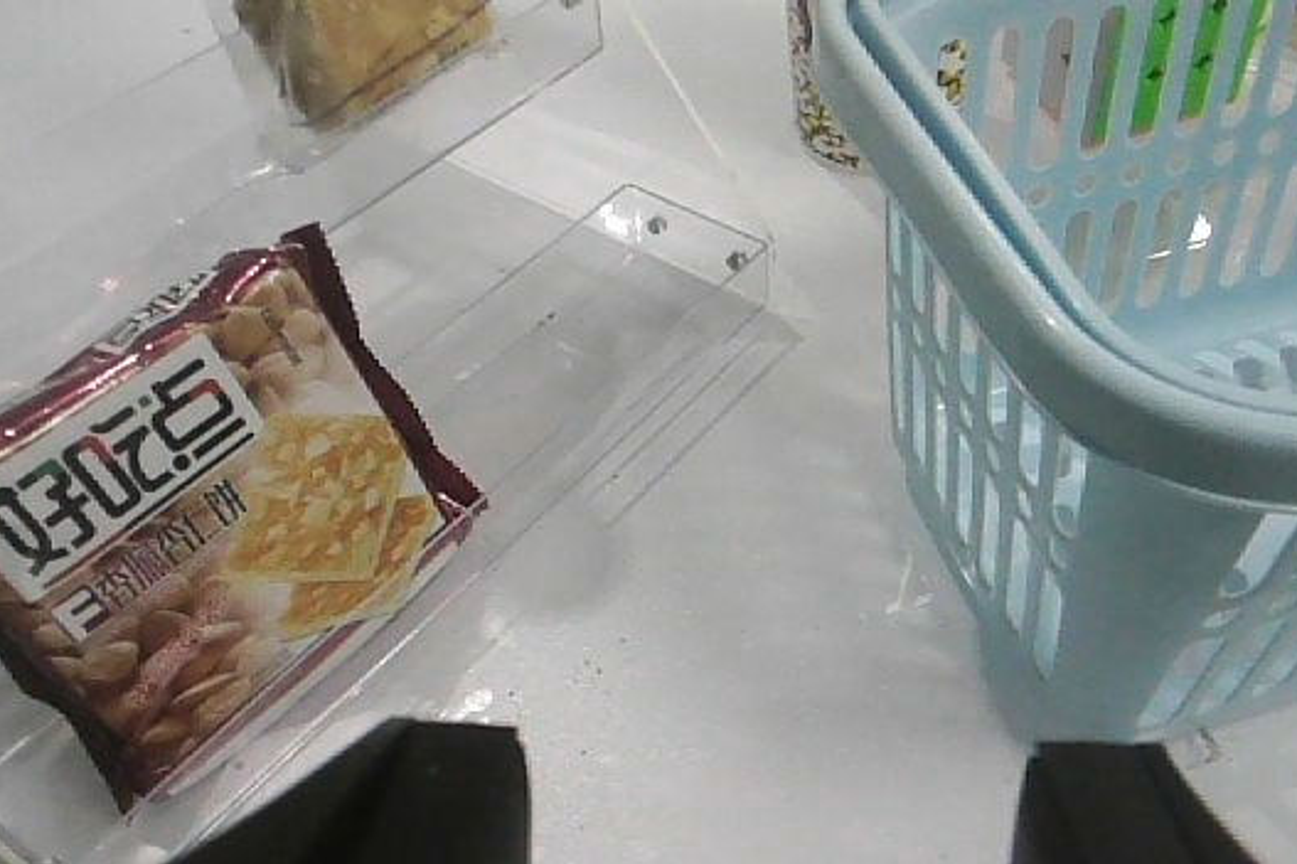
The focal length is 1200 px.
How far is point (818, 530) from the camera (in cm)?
45.6
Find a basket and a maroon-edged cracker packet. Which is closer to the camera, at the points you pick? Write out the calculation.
Basket: pixel (1231, 259), depth ≈ 49.6 cm
Maroon-edged cracker packet: pixel (225, 491), depth ≈ 35.6 cm
Compare the depths: 35.6 < 49.6
Closer: maroon-edged cracker packet
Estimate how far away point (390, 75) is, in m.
0.424
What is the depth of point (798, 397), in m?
0.502
